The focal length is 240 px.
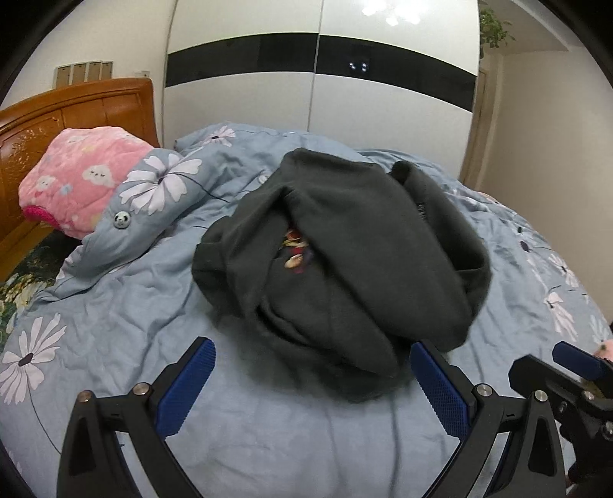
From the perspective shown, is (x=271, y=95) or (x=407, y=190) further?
(x=271, y=95)

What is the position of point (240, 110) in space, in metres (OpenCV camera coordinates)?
(-0.419, -0.958, 1.144)

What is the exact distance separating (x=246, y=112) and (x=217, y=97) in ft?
0.749

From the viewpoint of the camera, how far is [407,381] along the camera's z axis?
218mm

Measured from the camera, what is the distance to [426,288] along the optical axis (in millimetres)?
156

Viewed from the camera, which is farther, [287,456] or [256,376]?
[256,376]

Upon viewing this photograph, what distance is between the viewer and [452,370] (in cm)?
7.6

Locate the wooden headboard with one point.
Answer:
(58, 111)

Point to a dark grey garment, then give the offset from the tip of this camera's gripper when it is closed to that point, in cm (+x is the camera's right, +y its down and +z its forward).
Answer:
(345, 253), offset (2.6, -4.6, 3.8)

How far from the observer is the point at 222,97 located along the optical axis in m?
1.085

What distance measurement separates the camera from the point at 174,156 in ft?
1.168

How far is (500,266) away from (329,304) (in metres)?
0.491

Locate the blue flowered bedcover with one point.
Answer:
[115,307]

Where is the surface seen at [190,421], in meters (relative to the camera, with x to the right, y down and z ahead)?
(-0.113, 0.144, 0.167)

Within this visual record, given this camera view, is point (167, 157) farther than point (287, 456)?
Yes

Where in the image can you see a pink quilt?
(77, 180)

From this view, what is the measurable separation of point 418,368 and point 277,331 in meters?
0.105

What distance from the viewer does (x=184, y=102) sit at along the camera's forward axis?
3.578 feet

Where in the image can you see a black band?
[322, 61]

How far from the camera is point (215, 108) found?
113.3cm

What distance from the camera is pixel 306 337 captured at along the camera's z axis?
16.2 centimetres

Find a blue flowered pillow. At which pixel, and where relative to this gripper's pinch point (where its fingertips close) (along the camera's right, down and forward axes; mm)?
[153, 203], offset (-255, -142, 184)

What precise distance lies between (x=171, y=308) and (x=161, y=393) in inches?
8.91
